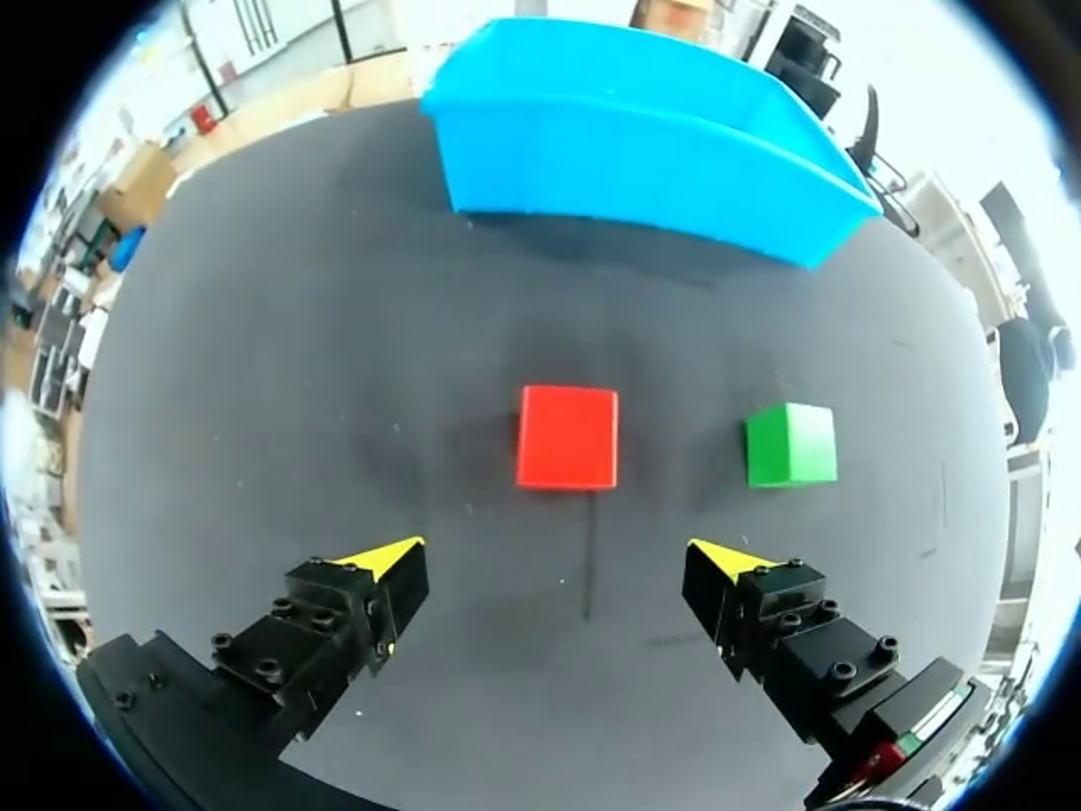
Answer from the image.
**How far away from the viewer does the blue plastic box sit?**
4.4 inches

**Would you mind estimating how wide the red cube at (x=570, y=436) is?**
1.2 inches

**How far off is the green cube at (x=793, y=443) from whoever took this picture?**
4.4 inches

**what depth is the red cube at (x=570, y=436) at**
4.1 inches

